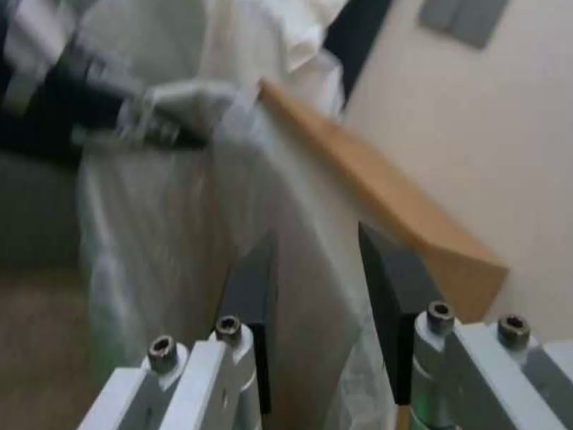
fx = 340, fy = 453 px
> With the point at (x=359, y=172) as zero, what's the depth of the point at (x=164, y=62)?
2.8 inches behind.
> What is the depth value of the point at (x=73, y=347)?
The depth is 23.2 inches.
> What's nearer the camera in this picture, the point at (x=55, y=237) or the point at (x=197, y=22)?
The nearer one is the point at (x=197, y=22).
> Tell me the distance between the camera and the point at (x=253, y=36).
The camera is 26.6 inches from the point at (x=253, y=36).
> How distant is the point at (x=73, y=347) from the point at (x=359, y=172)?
The distance is about 20.7 inches.
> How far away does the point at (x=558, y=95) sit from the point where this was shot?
22.3 inches, roughly.
